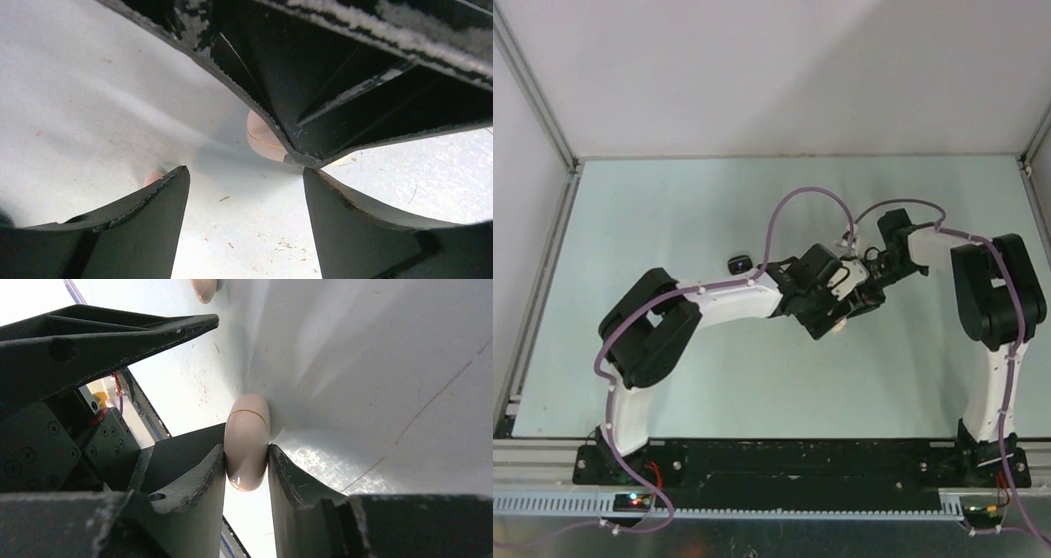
what sideways move puts the gripper in line with the case at [261, 137]? Tell me briefly.
Answer:
I'd say 0.9 centimeters to the right.
how far do the fingers have to go forward to get to the case at [261, 137]
Tell me briefly.
Answer:
About 1.2 centimeters, forward only.
